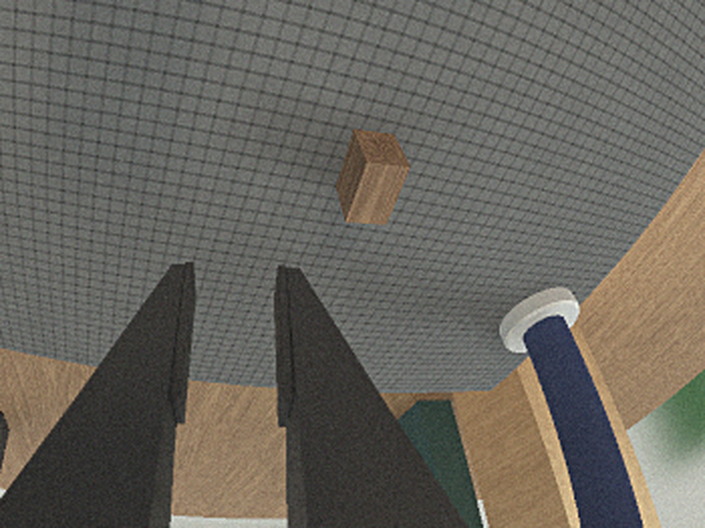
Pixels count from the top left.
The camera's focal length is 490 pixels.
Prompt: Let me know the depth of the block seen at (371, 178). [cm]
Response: 28.5 cm

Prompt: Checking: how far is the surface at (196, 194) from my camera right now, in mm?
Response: 310 mm

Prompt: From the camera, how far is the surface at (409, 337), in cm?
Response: 49.5 cm

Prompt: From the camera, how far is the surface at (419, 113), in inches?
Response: 11.8 in

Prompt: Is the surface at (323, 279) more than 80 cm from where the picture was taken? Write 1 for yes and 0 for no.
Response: 0

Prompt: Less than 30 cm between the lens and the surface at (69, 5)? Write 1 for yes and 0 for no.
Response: 1

